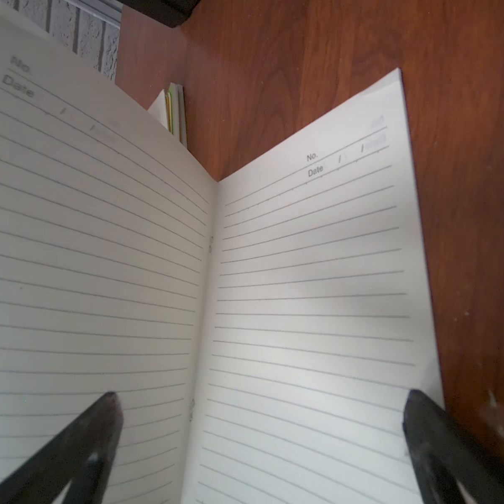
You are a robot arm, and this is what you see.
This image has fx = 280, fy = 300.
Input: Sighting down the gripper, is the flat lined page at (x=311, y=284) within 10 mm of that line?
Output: Nope.
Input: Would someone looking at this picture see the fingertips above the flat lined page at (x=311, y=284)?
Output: Nope.
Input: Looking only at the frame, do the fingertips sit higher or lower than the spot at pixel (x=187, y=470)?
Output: In the frame, the fingertips appear higher than the spot at pixel (x=187, y=470).
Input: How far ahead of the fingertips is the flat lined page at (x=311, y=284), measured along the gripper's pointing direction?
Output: 55 mm more.
